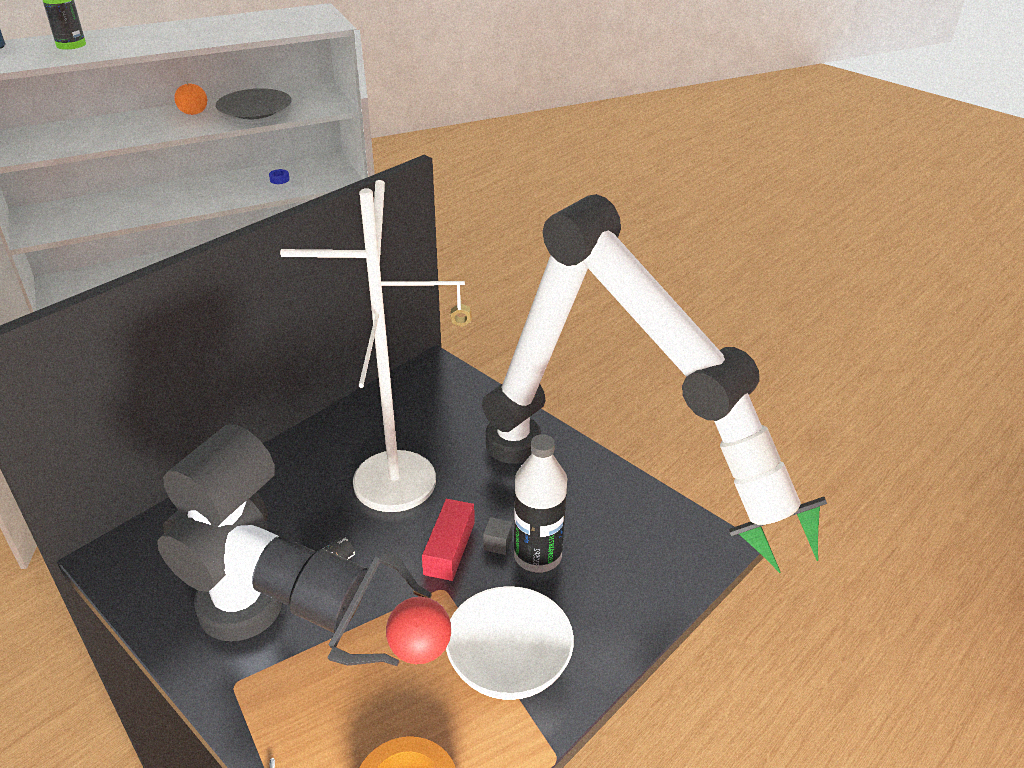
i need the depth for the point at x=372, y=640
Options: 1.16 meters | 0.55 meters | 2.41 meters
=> 1.16 meters
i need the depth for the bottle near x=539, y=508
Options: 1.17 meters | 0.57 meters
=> 1.17 meters
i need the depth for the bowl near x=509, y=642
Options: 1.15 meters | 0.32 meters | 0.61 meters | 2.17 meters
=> 1.15 meters
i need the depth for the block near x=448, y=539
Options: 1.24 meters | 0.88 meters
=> 1.24 meters
